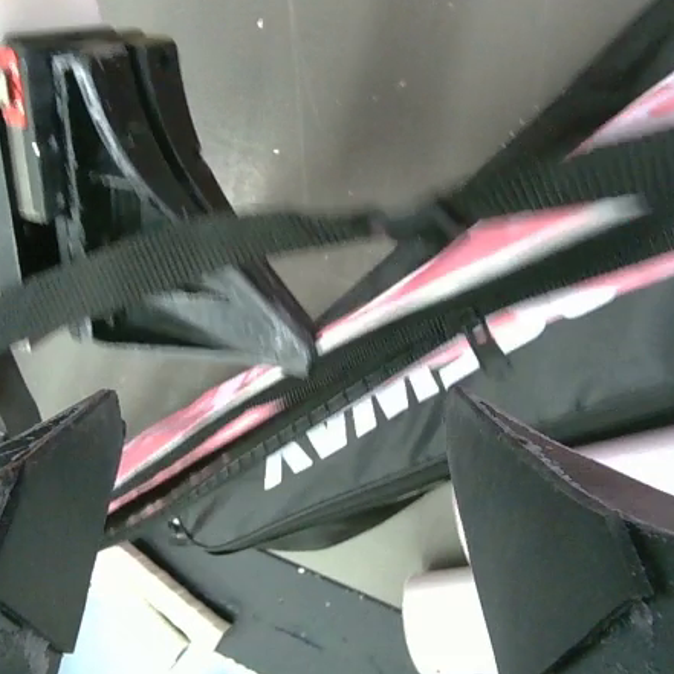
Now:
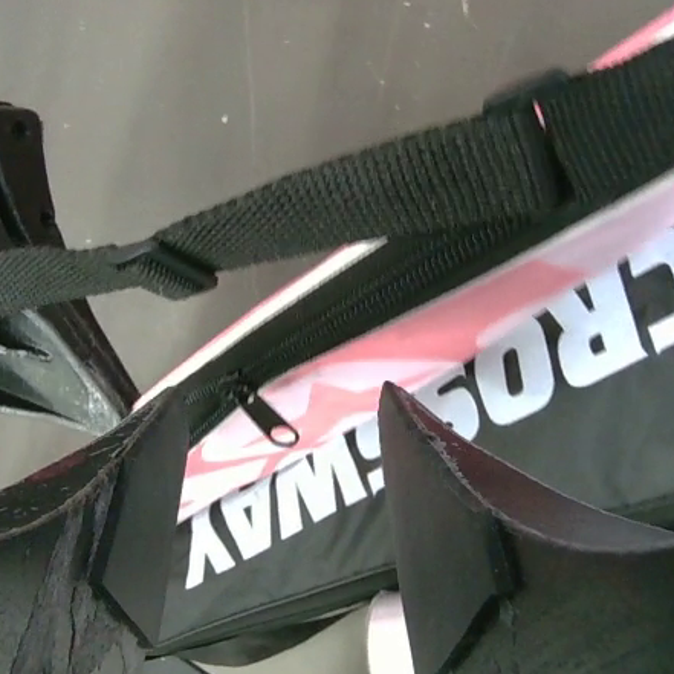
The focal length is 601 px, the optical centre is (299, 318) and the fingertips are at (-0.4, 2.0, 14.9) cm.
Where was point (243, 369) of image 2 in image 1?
[476, 303]
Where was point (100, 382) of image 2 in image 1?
[286, 319]
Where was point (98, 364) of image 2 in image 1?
[282, 303]
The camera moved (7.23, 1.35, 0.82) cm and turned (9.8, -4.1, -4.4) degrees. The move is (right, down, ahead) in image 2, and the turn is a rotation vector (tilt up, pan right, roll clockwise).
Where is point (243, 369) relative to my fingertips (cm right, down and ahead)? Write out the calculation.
Same point in image 1: (476, 303)
Lens distortion: small
Corrected for the turn = (476, 303) rotated by (-9.8, 4.1, 4.4) degrees = (523, 423)
Parallax in x = 523 - 243 = 280 px
Pixels from centre = 523 - 299 = 224 px
Depth = (focal length * move right - pixels from centre * move ahead) / parallax = (601 * 7.23 - 224 * 0.82) / 280 = (4345.23 - 183.68) / 280 = 4161.55 / 280 = 14.9 cm
Right of the camera = (x - centre x) * depth / focal length = (243 - 299) * 14.9 / 601 = -1.4 cm
Down from the camera = (y - centre y) * depth / focal length = (369 - 318) * 14.9 / 601 = 1.3 cm
Offset = (right, down, depth) - fingertips = (-1.4, 1.3, 14.9) - (-0.4, 2.0, 14.9) = (-1.0, -0.7, 0.0) cm
Is that point where the fingertips would close? maybe
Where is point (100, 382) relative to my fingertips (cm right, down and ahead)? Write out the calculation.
Same point in image 1: (286, 319)
Lens distortion: small
Corrected for the turn = (286, 319) rotated by (-9.8, 4.1, 4.4) degrees = (325, 423)
Parallax in x = 325 - 100 = 225 px
Pixels from centre = 325 - 299 = 26 px
Depth = (focal length * move right - pixels from centre * move ahead) / parallax = (601 * 7.23 - 26 * 0.82) / 225 = (4345.23 - 21.32) / 225 = 4323.91 / 225 = 19.2 cm
Right of the camera = (x - centre x) * depth / focal length = (100 - 299) * 19.2 / 601 = -6.4 cm
Down from the camera = (y - centre y) * depth / focal length = (382 - 318) * 19.2 / 601 = 2.0 cm
Offset = (right, down, depth) - fingertips = (-6.4, 2.0, 19.2) - (-0.4, 2.0, 14.9) = (-6.0, 0.0, 4.3) cm
Is that point where the fingertips would close? no
